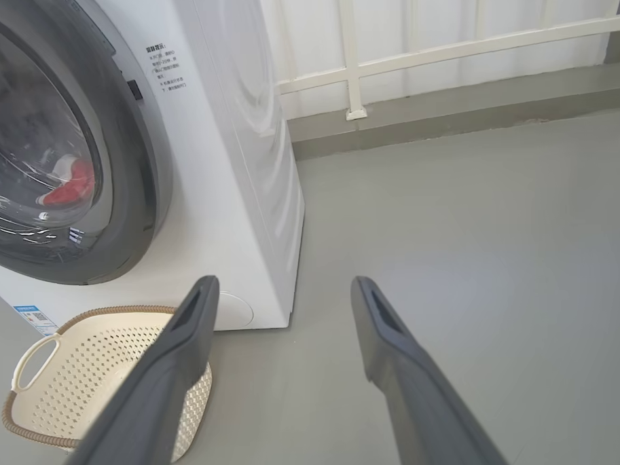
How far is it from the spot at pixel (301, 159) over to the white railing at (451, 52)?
55.4 centimeters
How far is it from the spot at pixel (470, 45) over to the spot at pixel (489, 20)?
8.7 centimeters
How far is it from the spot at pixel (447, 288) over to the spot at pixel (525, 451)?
27.0 centimeters
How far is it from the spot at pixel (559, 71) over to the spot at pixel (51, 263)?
152.7 centimeters
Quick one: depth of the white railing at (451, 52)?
103.6 centimeters
